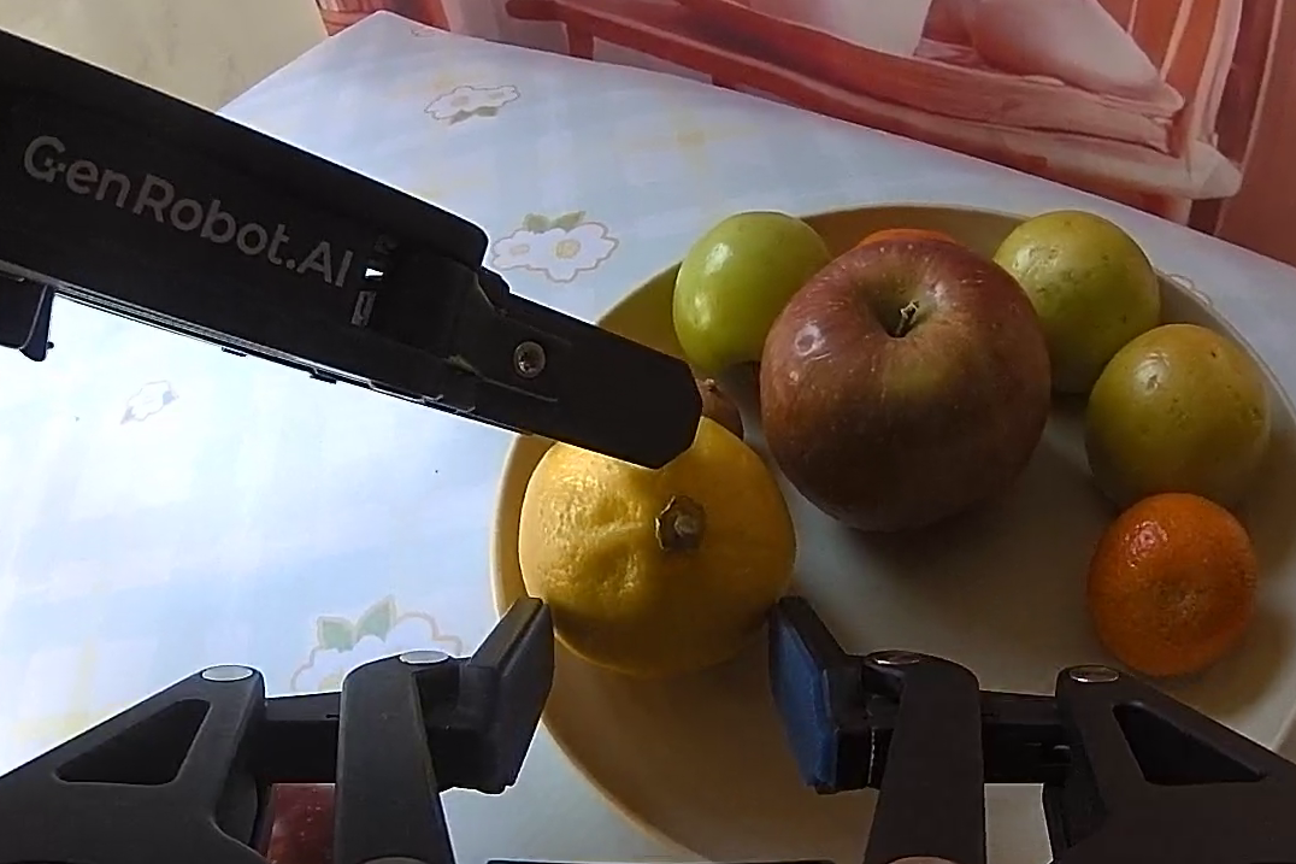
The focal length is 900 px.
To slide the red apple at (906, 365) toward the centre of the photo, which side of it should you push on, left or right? right
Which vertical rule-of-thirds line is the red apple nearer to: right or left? right
